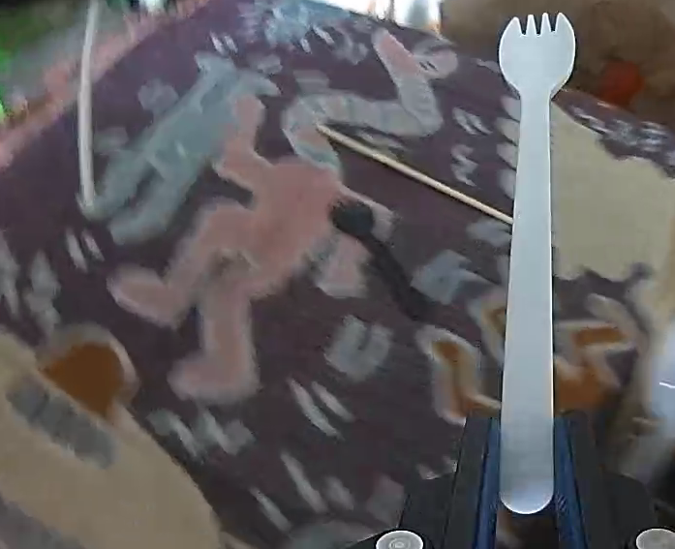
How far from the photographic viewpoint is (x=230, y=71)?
0.521m

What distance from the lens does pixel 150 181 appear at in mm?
418

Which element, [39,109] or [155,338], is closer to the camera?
[155,338]

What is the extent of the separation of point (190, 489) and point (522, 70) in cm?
24.2

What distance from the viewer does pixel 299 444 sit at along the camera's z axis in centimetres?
30.0

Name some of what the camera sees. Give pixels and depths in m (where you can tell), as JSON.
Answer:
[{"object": "bench", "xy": [281, 231], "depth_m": 0.396}, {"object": "white spork", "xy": [533, 231]}]

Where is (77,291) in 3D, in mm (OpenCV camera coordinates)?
(-166, 10, 352)

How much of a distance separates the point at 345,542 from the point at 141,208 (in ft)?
0.844

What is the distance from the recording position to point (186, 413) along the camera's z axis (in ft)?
1.000

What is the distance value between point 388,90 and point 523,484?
45.8 centimetres

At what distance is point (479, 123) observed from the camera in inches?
19.77

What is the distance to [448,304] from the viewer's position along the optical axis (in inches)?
14.41

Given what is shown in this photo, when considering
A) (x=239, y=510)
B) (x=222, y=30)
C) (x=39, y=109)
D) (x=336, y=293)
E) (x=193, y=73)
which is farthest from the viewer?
(x=222, y=30)

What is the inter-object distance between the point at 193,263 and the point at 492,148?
0.262 metres

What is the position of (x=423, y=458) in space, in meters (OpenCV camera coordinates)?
(0.042, 0.095, 0.298)

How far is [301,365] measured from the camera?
0.331 m

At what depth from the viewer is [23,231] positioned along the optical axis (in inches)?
14.95

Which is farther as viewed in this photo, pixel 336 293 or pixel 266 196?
pixel 266 196
